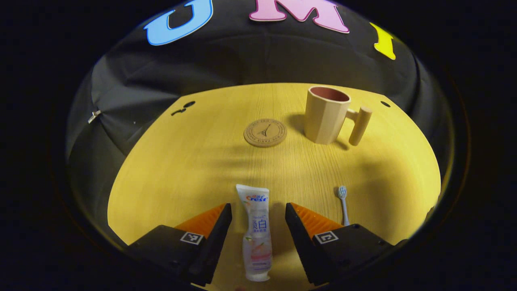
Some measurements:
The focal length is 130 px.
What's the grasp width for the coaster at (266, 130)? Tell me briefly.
My estimate is 0.089 meters.
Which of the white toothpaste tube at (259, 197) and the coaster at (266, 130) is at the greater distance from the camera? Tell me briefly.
The coaster is farther.
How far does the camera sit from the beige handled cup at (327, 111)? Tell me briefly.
Approximately 0.178 meters.
